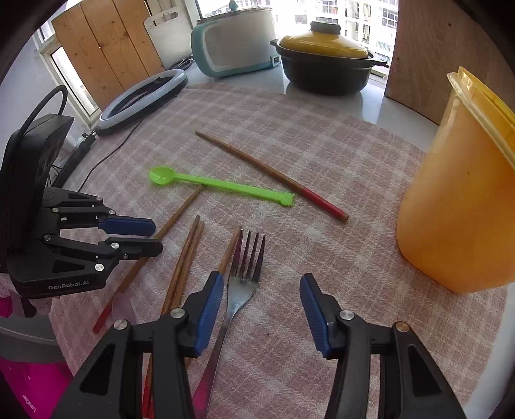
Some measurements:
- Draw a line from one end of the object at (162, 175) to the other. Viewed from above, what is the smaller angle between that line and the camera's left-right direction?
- 21°
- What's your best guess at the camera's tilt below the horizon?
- 59°
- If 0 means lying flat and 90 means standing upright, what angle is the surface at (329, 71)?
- 72°
